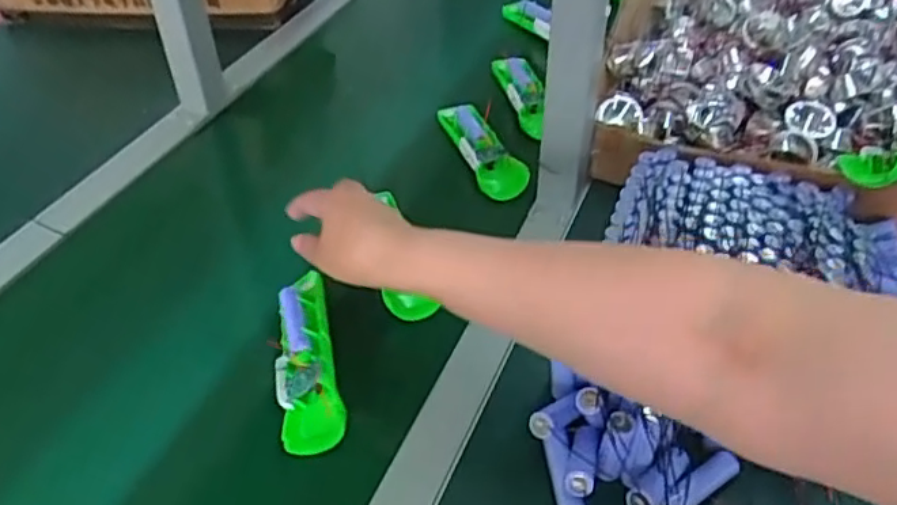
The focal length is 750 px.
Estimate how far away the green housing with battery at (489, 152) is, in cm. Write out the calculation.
Edges: (441, 109), (518, 196)
Physical size ≈ 12.3 cm
Size in pixels = √((518 - 441)² + (196 - 109)²) = 116 px
Distance from the camera = focal length × physical size / size in pixels = 750 × 12.3 / 116 = 79.5 cm
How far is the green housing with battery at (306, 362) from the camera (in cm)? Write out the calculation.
Edges: (301, 276), (320, 454)
Physical size ≈ 13.9 cm
Size in pixels = √((320 - 301)² + (454 - 276)²) = 179 px
Distance from the camera = focal length × physical size / size in pixels = 750 × 13.9 / 179 = 58.2 cm
